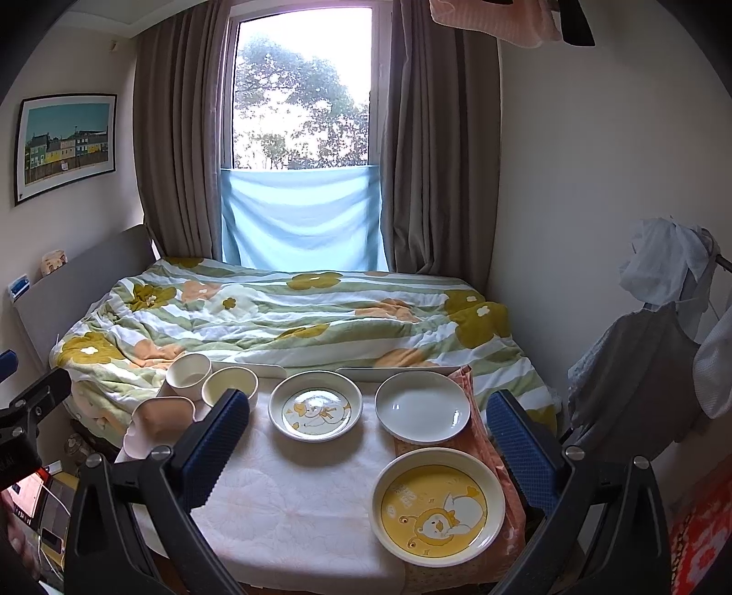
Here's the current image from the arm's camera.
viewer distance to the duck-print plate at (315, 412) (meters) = 0.484
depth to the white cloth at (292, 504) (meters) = 0.331
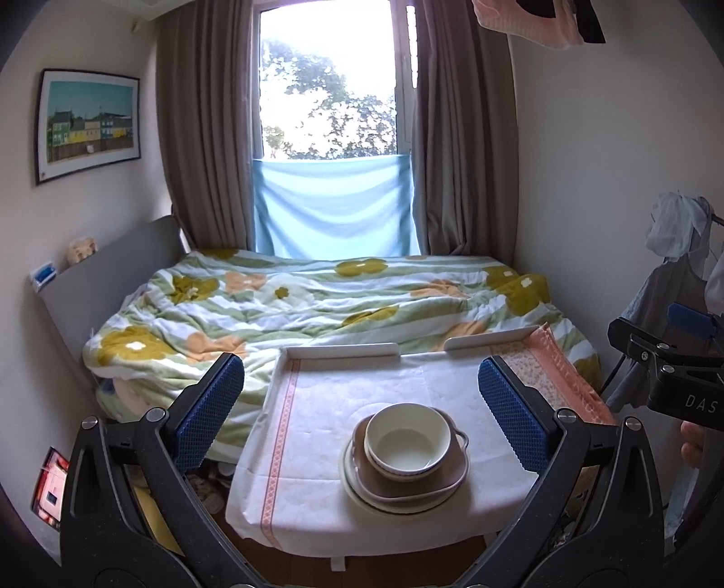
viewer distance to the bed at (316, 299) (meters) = 1.207
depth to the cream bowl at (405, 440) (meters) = 0.343
